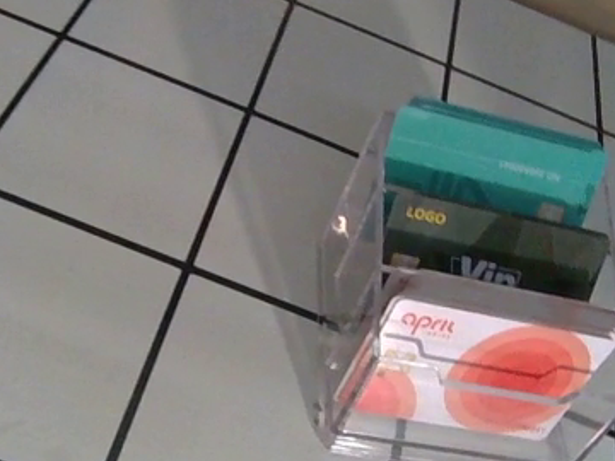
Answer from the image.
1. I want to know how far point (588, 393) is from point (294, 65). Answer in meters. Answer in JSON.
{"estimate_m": 0.215}
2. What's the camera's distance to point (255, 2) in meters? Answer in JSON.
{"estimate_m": 0.390}
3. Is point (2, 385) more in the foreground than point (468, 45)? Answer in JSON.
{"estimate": true}
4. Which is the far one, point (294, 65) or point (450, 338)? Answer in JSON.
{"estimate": "point (294, 65)"}
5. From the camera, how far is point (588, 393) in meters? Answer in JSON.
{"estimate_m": 0.273}
